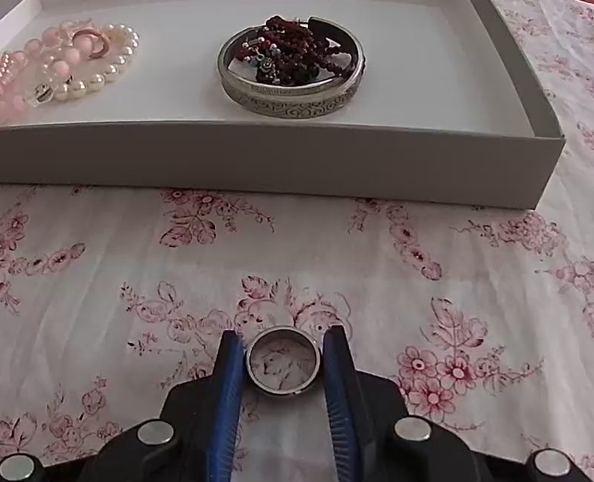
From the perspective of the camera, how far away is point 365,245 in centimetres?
15.5

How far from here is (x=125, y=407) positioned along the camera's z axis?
121 millimetres

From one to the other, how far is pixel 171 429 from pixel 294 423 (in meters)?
0.051

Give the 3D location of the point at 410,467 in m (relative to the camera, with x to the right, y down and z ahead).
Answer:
(0.020, 0.039, 0.070)

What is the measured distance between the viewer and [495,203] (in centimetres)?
15.8

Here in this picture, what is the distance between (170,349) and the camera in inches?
5.23

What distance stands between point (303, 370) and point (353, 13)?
22.2cm

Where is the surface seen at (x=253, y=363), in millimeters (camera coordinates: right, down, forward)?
(-12, 35, 129)

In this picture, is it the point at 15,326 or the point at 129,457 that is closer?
the point at 129,457

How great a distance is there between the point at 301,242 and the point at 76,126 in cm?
8.9

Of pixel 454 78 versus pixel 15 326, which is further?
pixel 454 78

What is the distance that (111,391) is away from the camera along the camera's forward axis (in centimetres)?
12.4

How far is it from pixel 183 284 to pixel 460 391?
9.2 centimetres

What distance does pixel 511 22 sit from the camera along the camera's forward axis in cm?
26.5

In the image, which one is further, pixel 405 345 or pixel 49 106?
pixel 49 106

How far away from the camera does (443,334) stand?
5.25 inches

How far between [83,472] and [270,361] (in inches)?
2.67

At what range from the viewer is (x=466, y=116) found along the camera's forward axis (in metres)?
0.194

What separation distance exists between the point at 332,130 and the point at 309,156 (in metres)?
0.014

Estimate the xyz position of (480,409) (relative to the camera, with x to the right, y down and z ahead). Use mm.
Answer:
(52, 48, 118)

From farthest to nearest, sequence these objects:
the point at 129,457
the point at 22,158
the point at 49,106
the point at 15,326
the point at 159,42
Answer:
the point at 159,42
the point at 49,106
the point at 22,158
the point at 15,326
the point at 129,457

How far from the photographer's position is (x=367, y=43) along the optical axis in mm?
236

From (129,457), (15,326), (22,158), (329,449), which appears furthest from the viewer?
(22,158)
